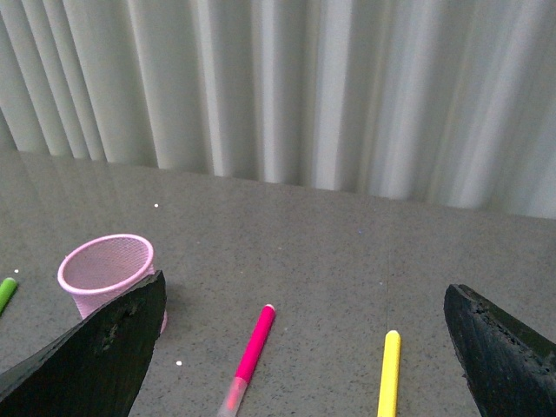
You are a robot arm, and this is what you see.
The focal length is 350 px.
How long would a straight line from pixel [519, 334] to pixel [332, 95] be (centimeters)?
Approx. 56.6 centimeters.
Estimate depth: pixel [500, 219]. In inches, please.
Approx. 23.3 inches.
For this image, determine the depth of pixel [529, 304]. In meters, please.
Approx. 0.421 meters.
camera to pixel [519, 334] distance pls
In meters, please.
Approx. 0.075 meters.
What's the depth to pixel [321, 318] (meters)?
Approx. 0.402 meters.
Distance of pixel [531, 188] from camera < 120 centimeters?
Yes.
